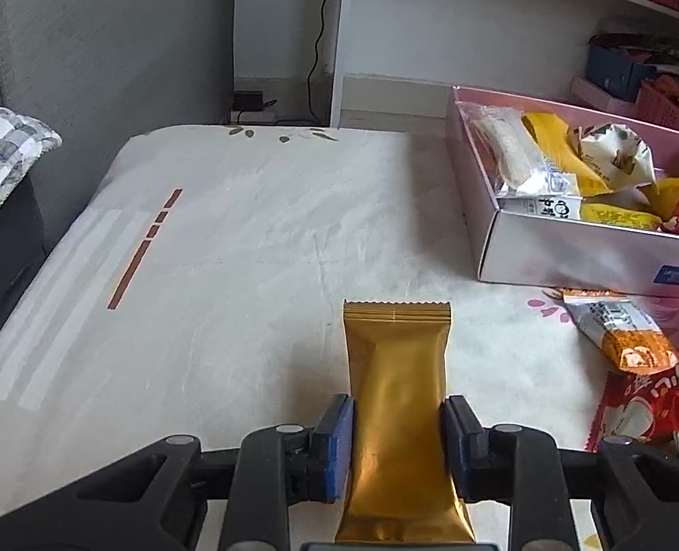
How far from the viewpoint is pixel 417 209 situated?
317 millimetres

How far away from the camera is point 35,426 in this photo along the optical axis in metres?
0.18

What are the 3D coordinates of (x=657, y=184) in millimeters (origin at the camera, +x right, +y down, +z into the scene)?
(241, -72, 325)

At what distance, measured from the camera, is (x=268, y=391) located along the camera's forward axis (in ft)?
0.67

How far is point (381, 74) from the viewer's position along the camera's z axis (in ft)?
3.87

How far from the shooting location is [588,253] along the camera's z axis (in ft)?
0.81

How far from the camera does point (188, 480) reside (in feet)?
0.28

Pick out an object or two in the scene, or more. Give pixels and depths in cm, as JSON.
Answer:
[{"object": "gold bar", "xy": [396, 406], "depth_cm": 14.5}]

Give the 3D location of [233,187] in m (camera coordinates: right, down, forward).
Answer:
(-0.070, -0.057, 0.322)

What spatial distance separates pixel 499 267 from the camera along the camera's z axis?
0.853 feet

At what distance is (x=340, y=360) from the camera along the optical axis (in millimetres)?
220

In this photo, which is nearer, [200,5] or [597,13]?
[200,5]

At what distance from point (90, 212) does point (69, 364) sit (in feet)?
0.41

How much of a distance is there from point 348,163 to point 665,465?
0.31m

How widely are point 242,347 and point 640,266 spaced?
21.8 cm

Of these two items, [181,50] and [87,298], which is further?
[181,50]

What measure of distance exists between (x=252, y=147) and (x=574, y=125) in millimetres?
271

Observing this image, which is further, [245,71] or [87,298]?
[245,71]
